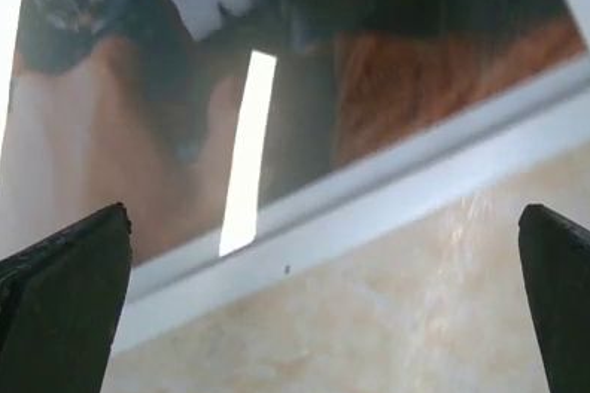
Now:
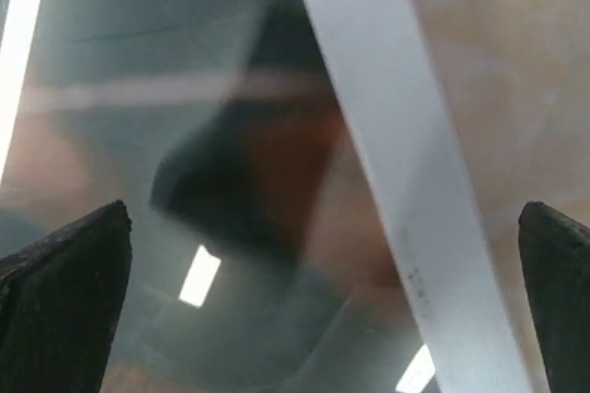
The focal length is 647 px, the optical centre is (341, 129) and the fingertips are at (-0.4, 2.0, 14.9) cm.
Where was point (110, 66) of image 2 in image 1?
out of view
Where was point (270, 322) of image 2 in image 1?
out of view
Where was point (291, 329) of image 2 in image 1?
out of view
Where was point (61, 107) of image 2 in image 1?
out of view
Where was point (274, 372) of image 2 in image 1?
[460, 17]
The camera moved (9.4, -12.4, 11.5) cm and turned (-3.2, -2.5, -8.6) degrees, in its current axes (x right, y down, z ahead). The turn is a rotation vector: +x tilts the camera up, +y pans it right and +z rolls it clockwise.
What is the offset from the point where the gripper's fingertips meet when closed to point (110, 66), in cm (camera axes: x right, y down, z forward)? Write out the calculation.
Match in image 1: out of view, so can't triangulate
Depth ≈ 16.3 cm
Right of the camera = (x - centre x) · depth / focal length = (110 - 341) · 16.3 / 647 = -5.8 cm
Down from the camera = (y - centre y) · depth / focal length = (66 - 129) · 16.3 / 647 = -1.6 cm
Offset = (right, down, depth) - fingertips = (-5.8, -1.6, 16.3) - (-0.4, 2.0, 14.9) = (-5.4, -3.6, 1.4) cm
Would the fingertips close on that exact spot? no
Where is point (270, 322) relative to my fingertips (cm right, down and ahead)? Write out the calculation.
Match in image 1: out of view, so can't triangulate
Depth ≈ 17.1 cm
Right of the camera = (x - centre x) · depth / focal length = (270 - 341) · 17.1 / 647 = -1.9 cm
Down from the camera = (y - centre y) · depth / focal length = (322 - 129) · 17.1 / 647 = 5.1 cm
Offset = (right, down, depth) - fingertips = (-1.9, 5.1, 17.1) - (-0.4, 2.0, 14.9) = (-1.5, 3.1, 2.2) cm
Would the fingertips close on that exact spot? no
